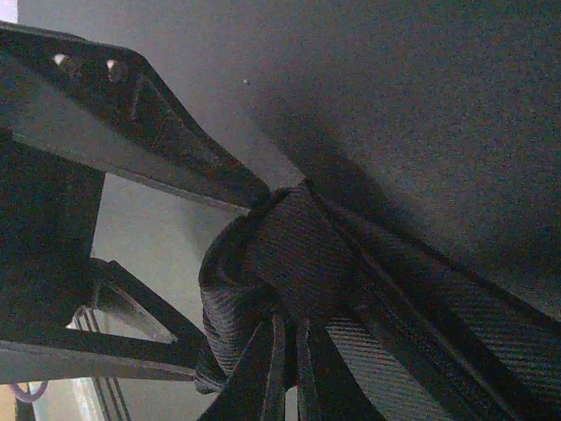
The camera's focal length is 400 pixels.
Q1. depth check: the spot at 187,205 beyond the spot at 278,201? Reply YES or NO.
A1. YES

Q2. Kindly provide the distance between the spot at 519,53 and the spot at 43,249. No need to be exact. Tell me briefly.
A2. Roughly 164 millimetres in a straight line.

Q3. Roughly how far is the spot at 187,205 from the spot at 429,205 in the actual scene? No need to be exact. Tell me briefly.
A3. 125 millimetres or so.

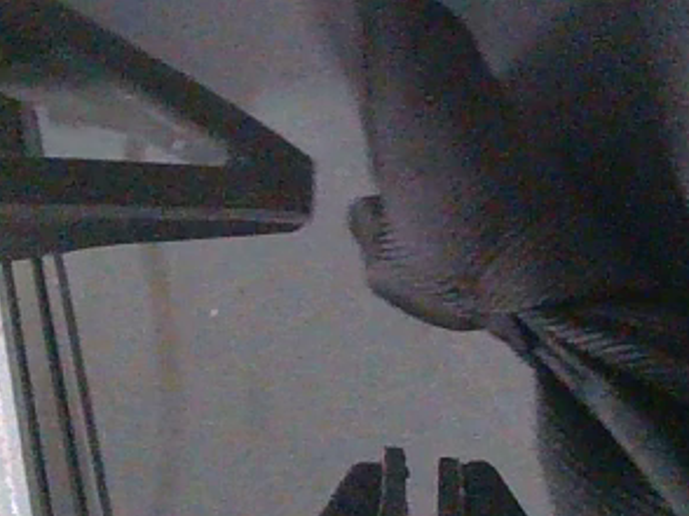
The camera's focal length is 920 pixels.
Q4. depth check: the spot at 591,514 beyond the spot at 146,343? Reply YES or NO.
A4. NO

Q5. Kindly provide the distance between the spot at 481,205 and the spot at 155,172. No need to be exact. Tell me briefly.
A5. Roughly 58 millimetres in a straight line.

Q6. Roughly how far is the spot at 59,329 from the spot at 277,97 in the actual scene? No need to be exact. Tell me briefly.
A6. 140 millimetres or so.

